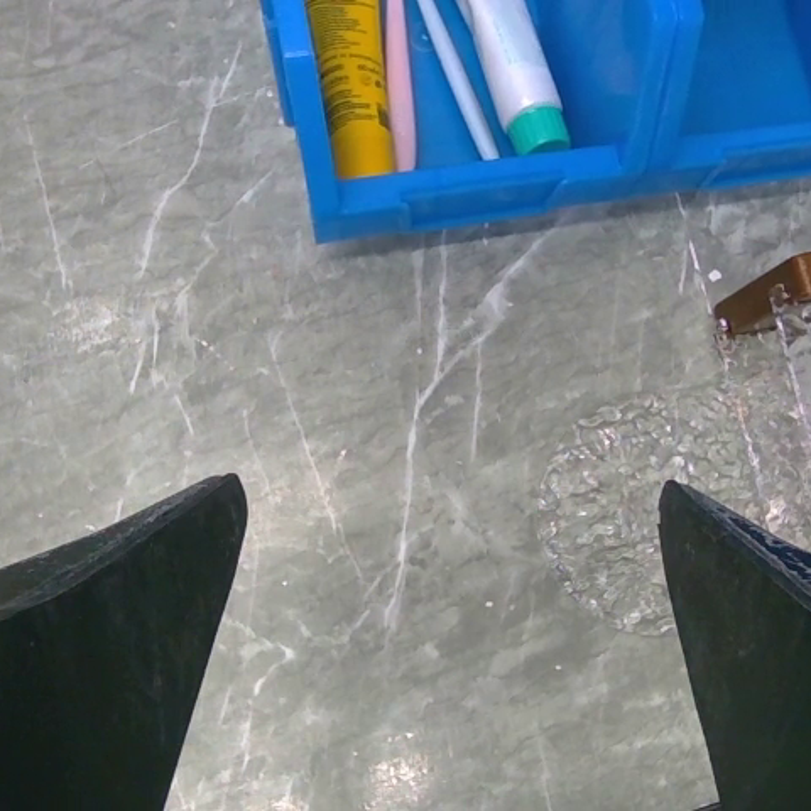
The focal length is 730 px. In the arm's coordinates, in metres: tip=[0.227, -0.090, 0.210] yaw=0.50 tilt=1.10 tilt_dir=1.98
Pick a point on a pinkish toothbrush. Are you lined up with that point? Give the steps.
Pinkish toothbrush: at (397, 41)
Where the gripper would land if lowered straight down: (391, 532)
Error right in the image: about -0.007 m
Error up in the image: about 0.246 m
Image right, in the arm's axes = (cos(yaw), sin(yaw)) = (cos(0.50), sin(0.50)) = (0.878, 0.479)
Image up, in the arm's axes = (-sin(yaw), cos(yaw)) = (-0.479, 0.878)
Move = error right * image right + error up * image up = -0.007 * (0.878, 0.479) + 0.246 * (-0.479, 0.878) = (-0.124, 0.213) m
Target = tip + move = (0.227, -0.090) + (-0.124, 0.213) = (0.103, 0.123) m
Length of the move = sqrt((-0.124)^2 + 0.213^2) = 0.246 m
Lined up (within 0.02 m)? 0.246 >= 0.02, so no
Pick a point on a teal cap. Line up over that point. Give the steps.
Teal cap: at (536, 127)
Where the gripper would land if lowered straight down: (391, 532)
Error right in the image: about 0.061 m
Error up in the image: about 0.191 m
Image right, in the arm's axes = (cos(yaw), sin(yaw)) = (cos(0.50), sin(0.50)) = (0.878, 0.479)
Image up, in the arm's axes = (-sin(yaw), cos(yaw)) = (-0.479, 0.878)
Move = error right * image right + error up * image up = 0.061 * (0.878, 0.479) + 0.191 * (-0.479, 0.878) = (-0.038, 0.197) m
Target = tip + move = (0.227, -0.090) + (-0.038, 0.197) = (0.189, 0.107) m
Length of the move = sqrt((-0.038)^2 + 0.197^2) = 0.201 m
Lined up before the move (within 0.02 m)? 0.201 >= 0.02, so no
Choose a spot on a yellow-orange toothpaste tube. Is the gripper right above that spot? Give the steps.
Yellow-orange toothpaste tube: at (362, 97)
Where the gripper would land if lowered straight down: (391, 532)
Error right in the image: about -0.023 m
Error up in the image: about 0.200 m
Image right, in the arm's axes = (cos(yaw), sin(yaw)) = (cos(0.50), sin(0.50)) = (0.878, 0.479)
Image up, in the arm's axes = (-sin(yaw), cos(yaw)) = (-0.479, 0.878)
Move = error right * image right + error up * image up = -0.023 * (0.878, 0.479) + 0.200 * (-0.479, 0.878) = (-0.116, 0.165) m
Target = tip + move = (0.227, -0.090) + (-0.116, 0.165) = (0.111, 0.075) m
Length of the move = sqrt((-0.116)^2 + 0.165^2) = 0.202 m
Lined up (within 0.02 m)? 0.202 >= 0.02, so no
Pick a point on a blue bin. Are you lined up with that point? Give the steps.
Blue bin: at (725, 93)
Where the gripper would land if lowered straight down: (391, 532)
Error right in the image: about 0.177 m
Error up in the image: about 0.244 m
Image right, in the arm's axes = (cos(yaw), sin(yaw)) = (cos(0.50), sin(0.50)) = (0.878, 0.479)
Image up, in the arm's axes = (-sin(yaw), cos(yaw)) = (-0.479, 0.878)
Move = error right * image right + error up * image up = 0.177 * (0.878, 0.479) + 0.244 * (-0.479, 0.878) = (0.039, 0.299) m
Target = tip + move = (0.227, -0.090) + (0.039, 0.299) = (0.266, 0.209) m
Length of the move = sqrt(0.039^2 + 0.299^2) = 0.302 m
Lined up (within 0.02 m)? 0.302 >= 0.02, so no
